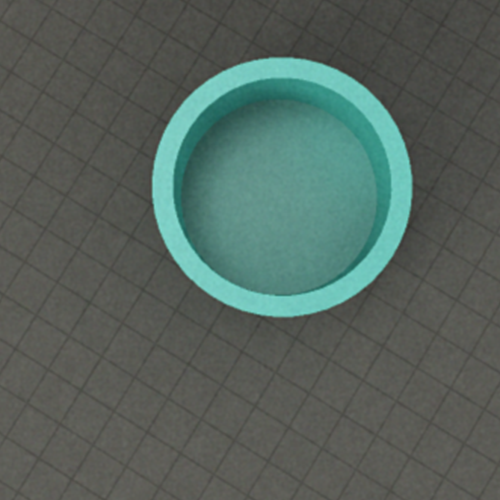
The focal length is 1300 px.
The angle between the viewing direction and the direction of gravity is 2°.
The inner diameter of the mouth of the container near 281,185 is 2 in.
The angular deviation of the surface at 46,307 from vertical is 90°.
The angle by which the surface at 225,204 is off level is 0°.
